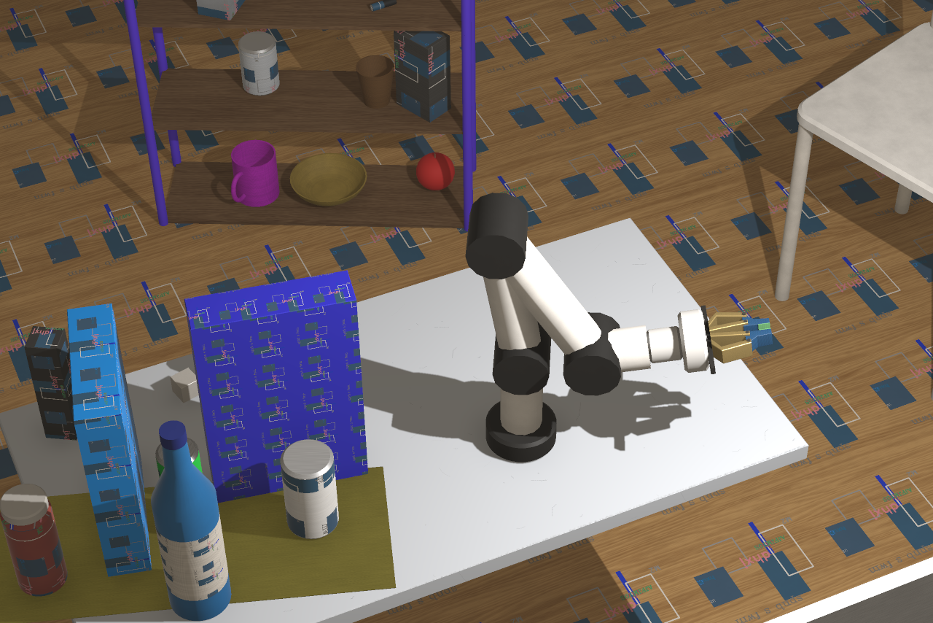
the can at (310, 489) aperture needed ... 0.2 ft
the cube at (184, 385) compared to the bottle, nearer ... the bottle
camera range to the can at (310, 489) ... 7.7 ft
